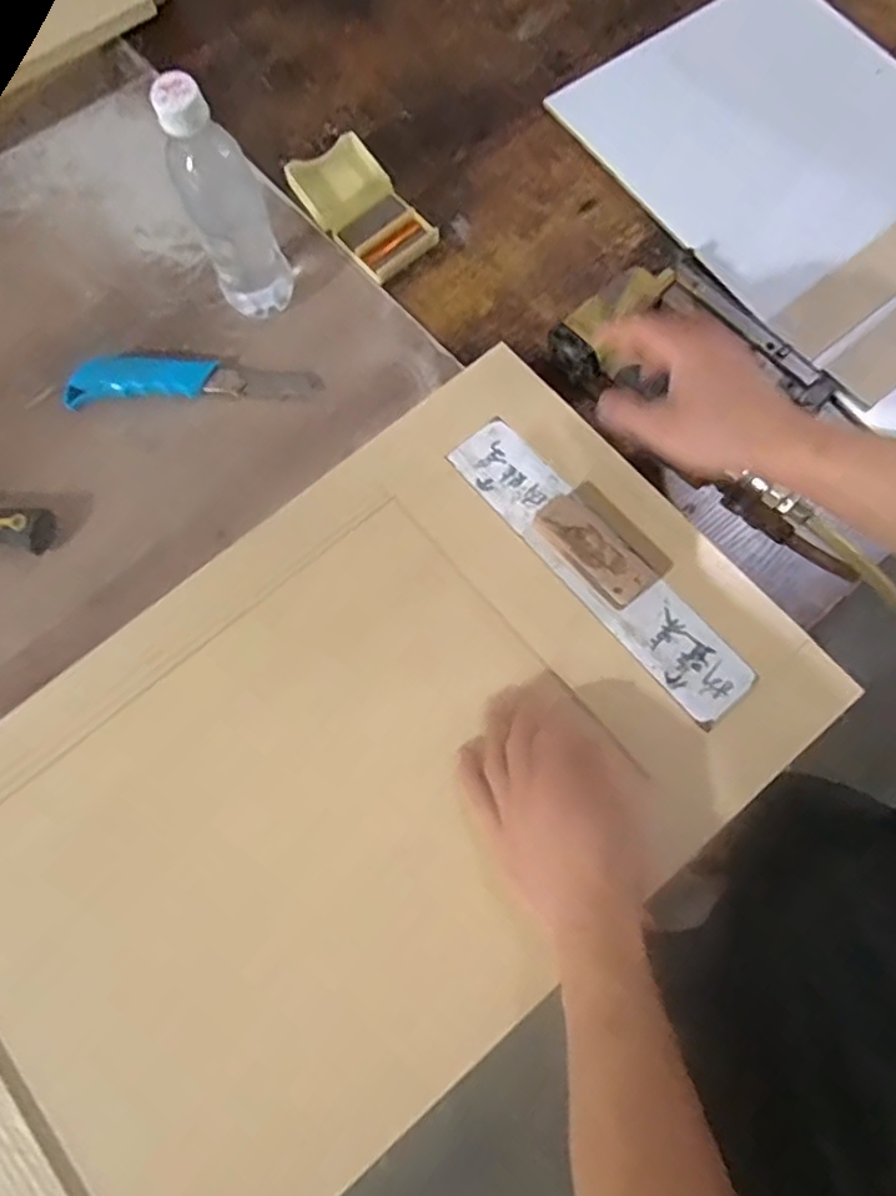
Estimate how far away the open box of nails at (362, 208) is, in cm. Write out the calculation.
Edges: (290, 160), (392, 279)
Actual span across the line of sight: about 14.3 cm
Span in the image = sqrt((392 - 290)^2 + (279 - 160)^2) = 157 px
Focal length: about 720 px
Distance = focal length * actual span / span in the image = 720 * 14.3 / 157 = 65.6 cm
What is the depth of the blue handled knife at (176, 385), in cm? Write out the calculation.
Edges: (63, 387), (317, 375)
Actual span across the line of sight: about 21.6 cm
Span in the image = sqrt((317 - 63)^2 + (387 - 375)^2) = 254 px
Distance = focal length * actual span / span in the image = 720 * 21.6 / 254 = 61.2 cm
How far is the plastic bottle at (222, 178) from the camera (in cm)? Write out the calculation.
Edges: (165, 72), (275, 313)
Actual span across the line of sight: about 20.1 cm
Span in the image = sqrt((275 - 165)^2 + (313 - 72)^2) = 265 px
Distance = focal length * actual span / span in the image = 720 * 20.1 / 265 = 54.6 cm
